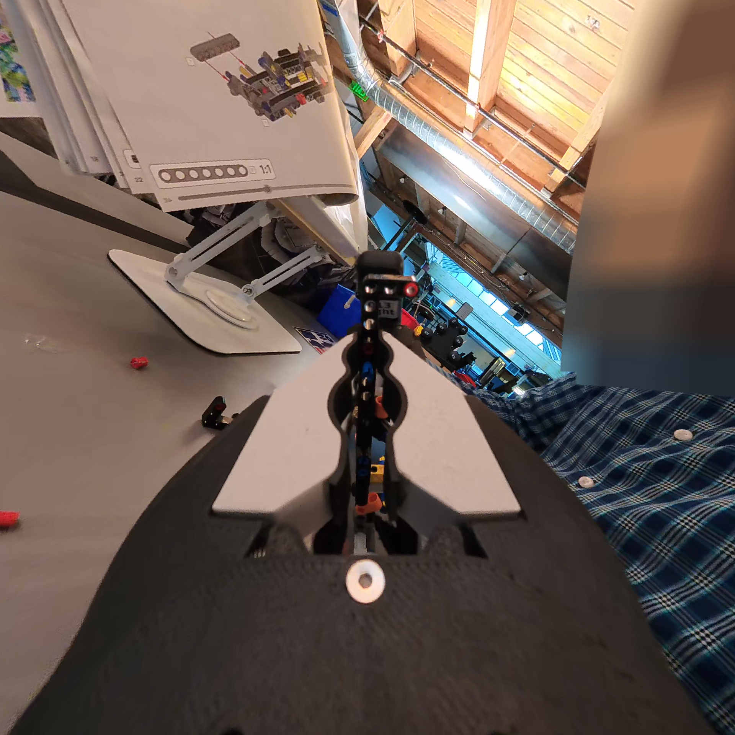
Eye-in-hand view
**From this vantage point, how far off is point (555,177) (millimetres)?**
Estimated at 3454 mm.

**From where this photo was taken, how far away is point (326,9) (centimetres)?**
Somewhere near 318.1 cm.

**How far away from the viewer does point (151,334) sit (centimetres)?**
Looks like 26.2 cm.

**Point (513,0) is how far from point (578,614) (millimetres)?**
That's roughly 4244 mm.

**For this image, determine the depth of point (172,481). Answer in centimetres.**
Its depth is about 6.9 cm.

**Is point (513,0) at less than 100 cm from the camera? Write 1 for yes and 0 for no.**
0

